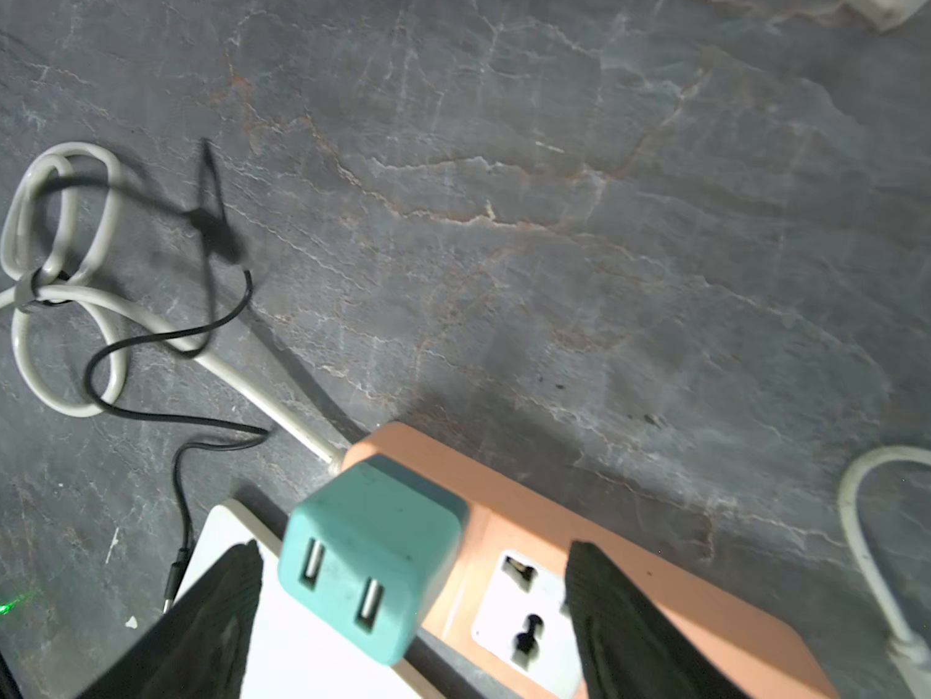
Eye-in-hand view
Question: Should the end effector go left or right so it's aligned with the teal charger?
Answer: Left.

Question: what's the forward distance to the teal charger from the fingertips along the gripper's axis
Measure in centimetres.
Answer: 1.4 centimetres.

